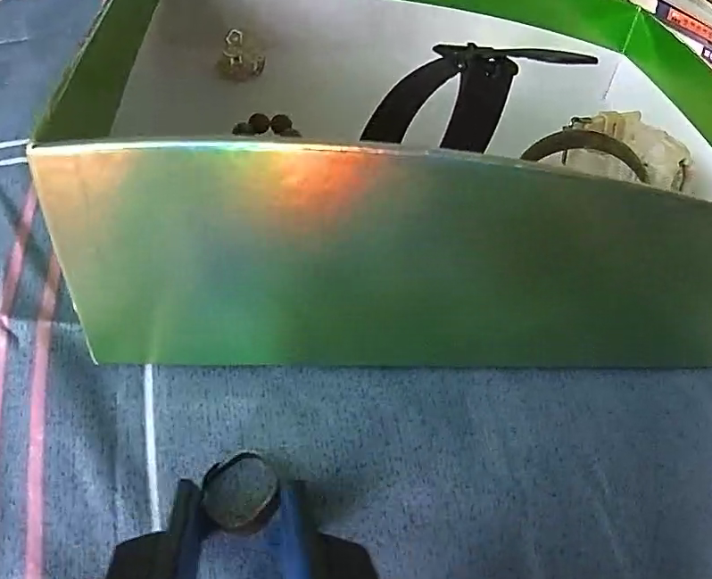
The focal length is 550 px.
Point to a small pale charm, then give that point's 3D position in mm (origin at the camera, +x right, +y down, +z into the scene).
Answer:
(238, 57), at (-53, -117, 254)

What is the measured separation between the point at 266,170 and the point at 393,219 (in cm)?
2.8

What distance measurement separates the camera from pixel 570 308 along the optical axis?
0.468ft

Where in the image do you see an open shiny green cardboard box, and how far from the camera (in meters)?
(417, 256), 0.121 meters

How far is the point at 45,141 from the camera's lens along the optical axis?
3.57 inches

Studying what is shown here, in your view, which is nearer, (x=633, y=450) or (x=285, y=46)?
(x=633, y=450)

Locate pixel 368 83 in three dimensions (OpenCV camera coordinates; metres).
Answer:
(0.010, -0.104, 0.265)

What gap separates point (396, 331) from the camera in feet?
0.467

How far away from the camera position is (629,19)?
0.278m

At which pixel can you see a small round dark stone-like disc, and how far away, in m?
(238, 503), 0.121 m

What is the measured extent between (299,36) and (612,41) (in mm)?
192

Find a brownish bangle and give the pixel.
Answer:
[589, 142]

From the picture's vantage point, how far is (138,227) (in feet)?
0.338

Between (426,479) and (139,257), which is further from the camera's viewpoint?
(426,479)

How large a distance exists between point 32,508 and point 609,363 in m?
0.178

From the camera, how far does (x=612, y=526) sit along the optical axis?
13.8cm

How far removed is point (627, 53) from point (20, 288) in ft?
1.142

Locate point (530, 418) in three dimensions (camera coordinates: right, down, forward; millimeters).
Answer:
(54, 37, 156)

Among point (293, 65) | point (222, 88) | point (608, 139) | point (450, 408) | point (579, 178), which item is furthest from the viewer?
point (293, 65)

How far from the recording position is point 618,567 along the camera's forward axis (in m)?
0.129

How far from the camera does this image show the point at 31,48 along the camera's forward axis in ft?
0.849
